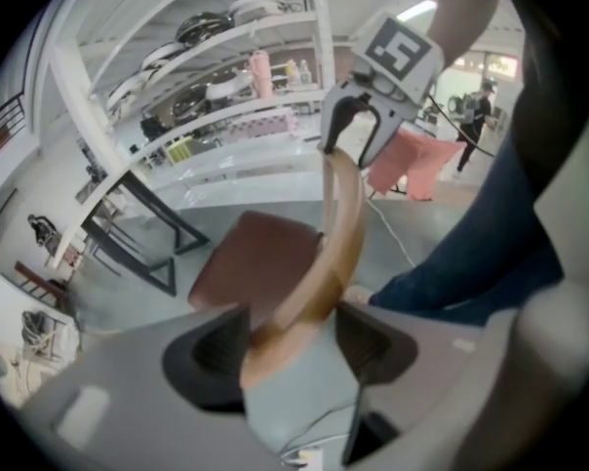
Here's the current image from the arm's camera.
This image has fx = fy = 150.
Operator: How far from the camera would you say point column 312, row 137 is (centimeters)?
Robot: Along the camera's viewing axis, point column 312, row 137 is 101.6 cm out.
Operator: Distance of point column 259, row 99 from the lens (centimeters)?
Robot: Point column 259, row 99 sits 61.2 cm from the camera.
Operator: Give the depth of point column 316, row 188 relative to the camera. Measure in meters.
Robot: The estimated depth of point column 316, row 188 from the camera is 1.408 m.
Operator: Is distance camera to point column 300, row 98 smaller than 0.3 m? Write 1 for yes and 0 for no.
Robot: 0
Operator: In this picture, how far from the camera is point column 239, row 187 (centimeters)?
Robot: Point column 239, row 187 appears at a camera distance of 163.8 cm.
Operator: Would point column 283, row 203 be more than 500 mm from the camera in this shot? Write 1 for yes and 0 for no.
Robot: 1
